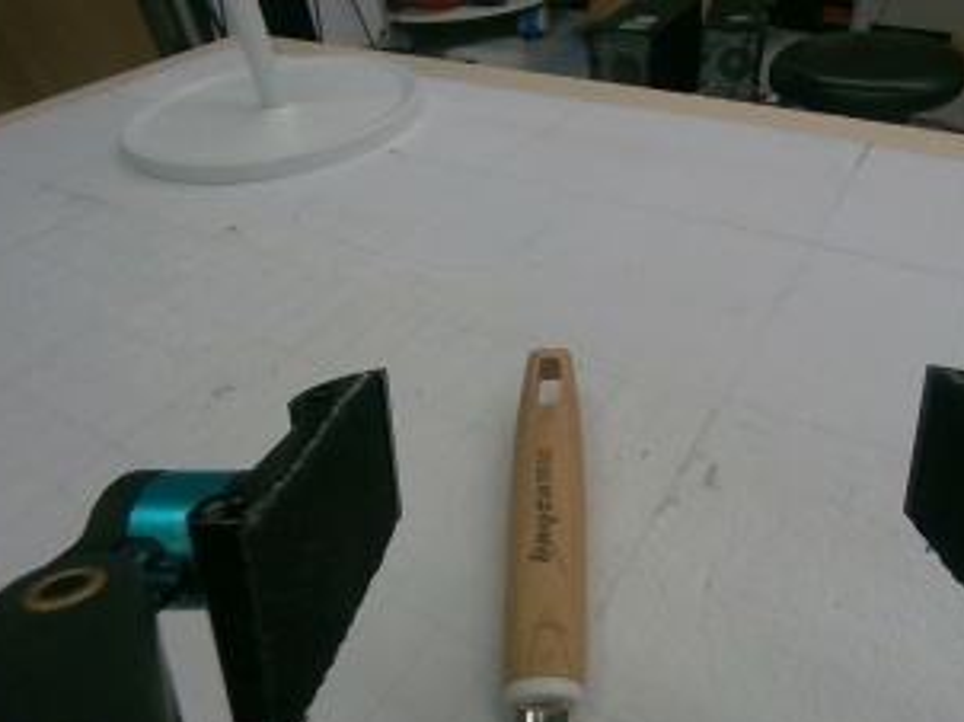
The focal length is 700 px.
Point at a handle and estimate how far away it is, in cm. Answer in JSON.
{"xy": [544, 570], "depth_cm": 19.2}
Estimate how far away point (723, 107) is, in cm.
48.6
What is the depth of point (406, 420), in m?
0.267
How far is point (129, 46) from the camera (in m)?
1.813
